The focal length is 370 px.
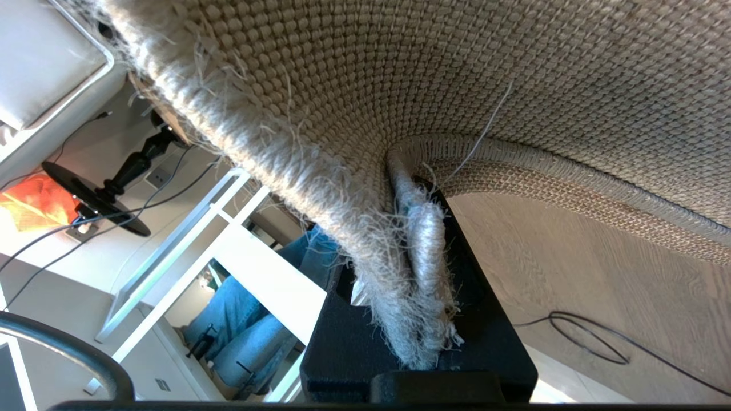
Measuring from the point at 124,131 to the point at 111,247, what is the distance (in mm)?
509

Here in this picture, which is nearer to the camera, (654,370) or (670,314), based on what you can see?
(670,314)

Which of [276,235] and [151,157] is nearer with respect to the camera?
[151,157]

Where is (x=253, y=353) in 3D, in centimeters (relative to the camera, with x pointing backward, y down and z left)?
(-122.4, 45.5, 35.6)

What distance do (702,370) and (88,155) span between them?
6.448 feet

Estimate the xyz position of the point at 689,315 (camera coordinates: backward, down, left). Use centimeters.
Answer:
(-53.0, 14.5, -47.1)

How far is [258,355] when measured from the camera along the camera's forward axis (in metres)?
1.22

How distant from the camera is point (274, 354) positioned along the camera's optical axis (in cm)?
123.9

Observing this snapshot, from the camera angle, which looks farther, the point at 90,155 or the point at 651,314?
the point at 90,155

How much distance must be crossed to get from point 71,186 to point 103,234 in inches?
12.46

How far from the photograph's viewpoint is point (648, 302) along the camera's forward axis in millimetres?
572

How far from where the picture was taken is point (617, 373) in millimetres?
924

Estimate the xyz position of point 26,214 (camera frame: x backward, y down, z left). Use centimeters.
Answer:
(-136.9, 0.1, 123.3)

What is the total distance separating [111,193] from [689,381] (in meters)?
1.81

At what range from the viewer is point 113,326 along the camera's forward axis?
1.06 metres

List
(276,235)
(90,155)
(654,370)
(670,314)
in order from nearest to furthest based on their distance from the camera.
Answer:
1. (670,314)
2. (654,370)
3. (90,155)
4. (276,235)

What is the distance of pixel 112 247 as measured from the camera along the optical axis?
1.64 m

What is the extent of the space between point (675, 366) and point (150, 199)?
187.7 cm

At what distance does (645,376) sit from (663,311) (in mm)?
378

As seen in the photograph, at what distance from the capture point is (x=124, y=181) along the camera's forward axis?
4.783 feet

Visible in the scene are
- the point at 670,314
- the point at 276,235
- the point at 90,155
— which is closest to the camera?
the point at 670,314

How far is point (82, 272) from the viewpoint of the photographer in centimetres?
159.6

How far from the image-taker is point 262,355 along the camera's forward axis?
1224mm
